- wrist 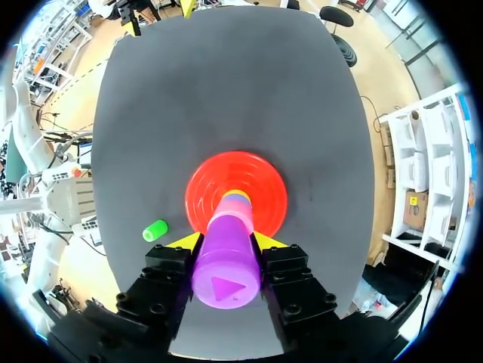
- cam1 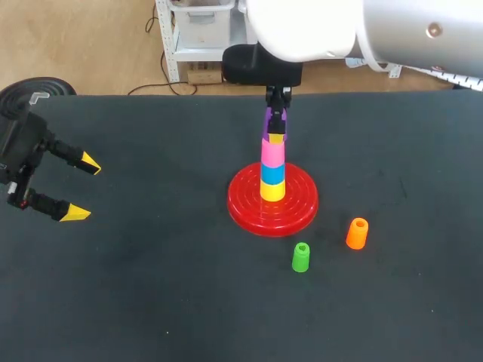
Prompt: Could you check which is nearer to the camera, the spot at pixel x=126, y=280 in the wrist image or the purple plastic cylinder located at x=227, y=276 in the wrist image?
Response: the purple plastic cylinder located at x=227, y=276 in the wrist image

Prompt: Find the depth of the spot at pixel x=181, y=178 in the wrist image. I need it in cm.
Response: 28cm

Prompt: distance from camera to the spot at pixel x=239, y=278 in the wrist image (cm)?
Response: 7cm

